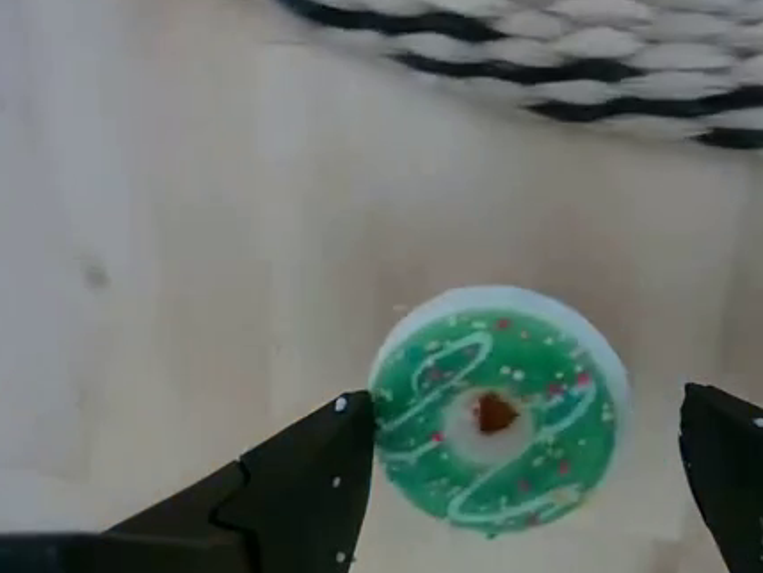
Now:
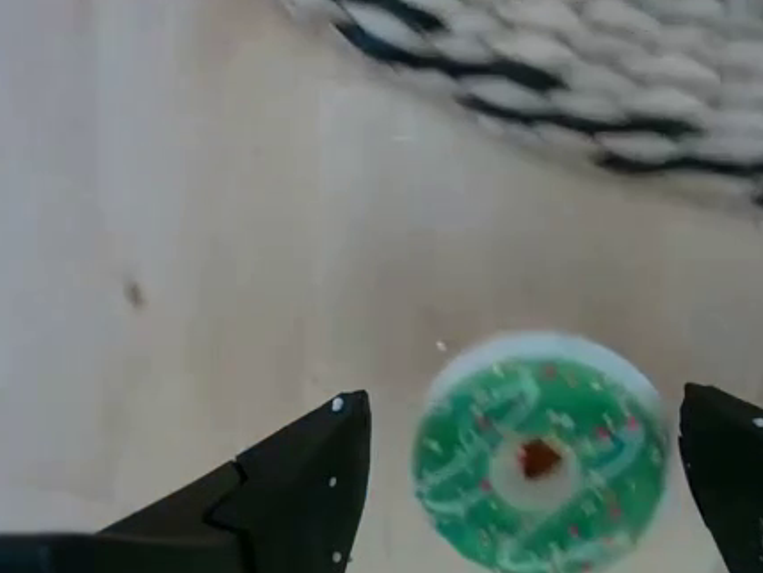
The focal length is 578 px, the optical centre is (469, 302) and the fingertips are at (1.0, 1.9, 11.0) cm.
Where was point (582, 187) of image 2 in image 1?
[525, 137]
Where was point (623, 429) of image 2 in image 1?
[575, 384]
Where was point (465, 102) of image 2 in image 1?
[401, 59]
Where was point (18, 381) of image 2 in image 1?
out of view
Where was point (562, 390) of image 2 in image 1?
[516, 344]
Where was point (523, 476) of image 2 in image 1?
[476, 428]
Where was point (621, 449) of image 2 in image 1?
[573, 404]
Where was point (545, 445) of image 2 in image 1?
[498, 399]
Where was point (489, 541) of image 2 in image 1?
[441, 493]
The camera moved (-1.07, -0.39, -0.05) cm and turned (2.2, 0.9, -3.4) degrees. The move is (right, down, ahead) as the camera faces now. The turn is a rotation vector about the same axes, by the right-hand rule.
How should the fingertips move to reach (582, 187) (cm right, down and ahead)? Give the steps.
Match in image 1: (525, 137)
Lens distortion: small
With the camera's turn undone = (525, 137) rotated by (-2.2, -0.9, 3.4) degrees = (524, 164)
Shift in x = 524 - 582 = -58 px
Pixels from centre = 524 - 469 = 55 px
Depth = (focal length * move right - pixels from centre * move ahead) / shift = (578 * (-1.07) - 55 * (-0.05)) / (-58) = (-618.46 - (-2.75)) / (-58) = -615.71 / (-58) = 10.6 cm
Right of the camera = (x - centre x) * depth / focal length = (582 - 469) * 10.6 / 578 = 2.1 cm
Down from the camera = (y - centre y) * depth / focal length = (187 - 302) * 10.6 / 578 = -2.1 cm
Offset = (right, down, depth) - fingertips = (2.1, -2.1, 10.6) - (1.0, 1.9, 11.0) = (1.1, -4.0, -0.4) cm
Is that point where the fingertips would close? no
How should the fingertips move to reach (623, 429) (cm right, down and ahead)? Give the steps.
Match in image 1: (575, 384)
Lens distortion: small
With the camera's turn undone = (575, 384) rotated by (-2.2, -0.9, 3.4) degrees = (561, 412)
Shift in x = 561 - 623 = -62 px
Pixels from centre = 561 - 469 = 92 px
Depth = (focal length * move right - pixels from centre * move ahead) / shift = (578 * (-1.07) - 92 * (-0.05)) / (-62) = (-618.46 - (-4.6)) / (-62) = -613.86 / (-62) = 9.9 cm
Right of the camera = (x - centre x) * depth / focal length = (623 - 469) * 9.9 / 578 = 2.6 cm
Down from the camera = (y - centre y) * depth / focal length = (429 - 302) * 9.9 / 578 = 2.2 cm
Offset = (right, down, depth) - fingertips = (2.6, 2.2, 9.9) - (1.0, 1.9, 11.0) = (1.6, 0.3, -1.1) cm
Is that point where the fingertips would close? yes
